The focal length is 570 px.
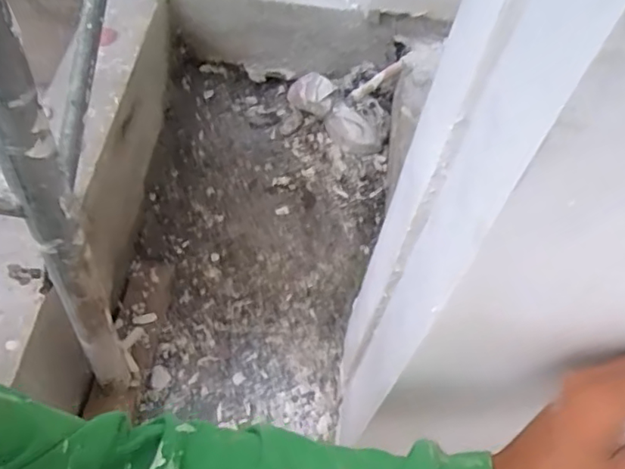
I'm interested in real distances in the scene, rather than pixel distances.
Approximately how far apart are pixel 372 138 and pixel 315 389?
19.16 inches

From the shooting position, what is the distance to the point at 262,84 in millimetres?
1164

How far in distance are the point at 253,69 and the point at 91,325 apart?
0.669m

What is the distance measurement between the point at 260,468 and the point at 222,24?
2.949 feet

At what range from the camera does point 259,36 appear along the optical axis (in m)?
1.081

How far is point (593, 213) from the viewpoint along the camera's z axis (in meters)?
0.247

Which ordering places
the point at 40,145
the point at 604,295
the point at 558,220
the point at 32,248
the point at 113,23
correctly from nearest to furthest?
the point at 558,220
the point at 604,295
the point at 40,145
the point at 32,248
the point at 113,23

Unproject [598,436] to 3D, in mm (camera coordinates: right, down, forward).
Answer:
(149, 106, 298)

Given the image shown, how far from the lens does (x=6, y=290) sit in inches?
26.45

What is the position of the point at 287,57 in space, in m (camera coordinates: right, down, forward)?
(-0.050, -0.347, 1.119)

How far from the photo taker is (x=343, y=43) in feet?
3.554

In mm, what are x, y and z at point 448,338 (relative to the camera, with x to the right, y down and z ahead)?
(83, 64, 349)

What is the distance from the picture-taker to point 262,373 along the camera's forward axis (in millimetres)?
874

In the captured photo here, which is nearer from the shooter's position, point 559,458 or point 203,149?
point 559,458

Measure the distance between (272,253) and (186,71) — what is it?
1.463ft

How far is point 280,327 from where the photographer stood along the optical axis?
937 millimetres

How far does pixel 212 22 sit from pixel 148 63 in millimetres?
155

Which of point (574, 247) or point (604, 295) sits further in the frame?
point (604, 295)

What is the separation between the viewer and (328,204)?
1094 millimetres

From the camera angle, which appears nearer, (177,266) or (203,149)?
(177,266)

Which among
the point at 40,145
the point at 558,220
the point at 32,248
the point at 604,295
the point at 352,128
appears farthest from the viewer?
the point at 352,128

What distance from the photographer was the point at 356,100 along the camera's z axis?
109.7 cm

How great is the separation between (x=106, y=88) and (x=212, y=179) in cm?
30.5
